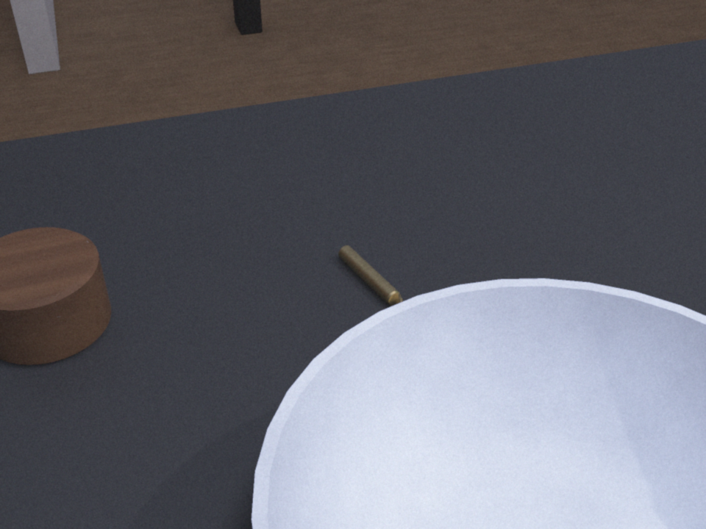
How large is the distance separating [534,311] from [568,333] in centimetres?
1.1

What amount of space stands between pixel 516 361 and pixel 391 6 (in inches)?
93.45

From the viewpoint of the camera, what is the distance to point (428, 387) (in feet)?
0.726

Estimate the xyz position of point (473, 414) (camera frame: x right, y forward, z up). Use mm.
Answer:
(31, 224, -39)

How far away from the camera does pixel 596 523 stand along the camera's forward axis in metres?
0.209

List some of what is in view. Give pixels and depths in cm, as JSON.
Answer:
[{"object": "cylinder", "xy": [50, 295], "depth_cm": 24.5}]

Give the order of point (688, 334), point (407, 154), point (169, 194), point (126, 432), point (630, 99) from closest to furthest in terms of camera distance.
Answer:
point (688, 334)
point (126, 432)
point (169, 194)
point (407, 154)
point (630, 99)

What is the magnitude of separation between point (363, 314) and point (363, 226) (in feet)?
0.156

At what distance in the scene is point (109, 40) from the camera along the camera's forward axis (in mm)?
2297

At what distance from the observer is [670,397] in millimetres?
217

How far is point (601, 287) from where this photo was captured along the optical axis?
0.220m

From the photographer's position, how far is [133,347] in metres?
0.263

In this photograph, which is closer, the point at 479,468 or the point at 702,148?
the point at 479,468

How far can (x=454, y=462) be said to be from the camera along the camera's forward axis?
0.721 feet

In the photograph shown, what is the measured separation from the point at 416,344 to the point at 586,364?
1.78 inches

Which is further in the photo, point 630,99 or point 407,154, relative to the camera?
point 630,99

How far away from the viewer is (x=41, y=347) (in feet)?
0.827

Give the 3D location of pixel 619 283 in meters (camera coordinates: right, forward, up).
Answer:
(0.088, 0.286, -0.006)
